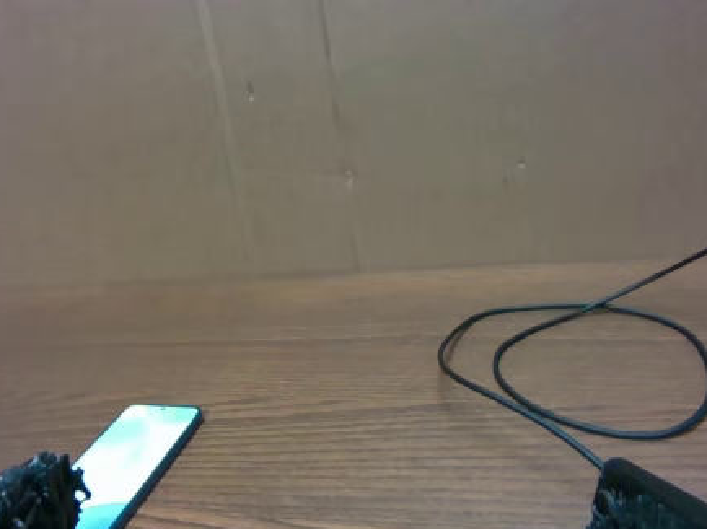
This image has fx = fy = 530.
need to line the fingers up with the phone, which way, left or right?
left

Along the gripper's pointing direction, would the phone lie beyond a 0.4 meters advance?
no

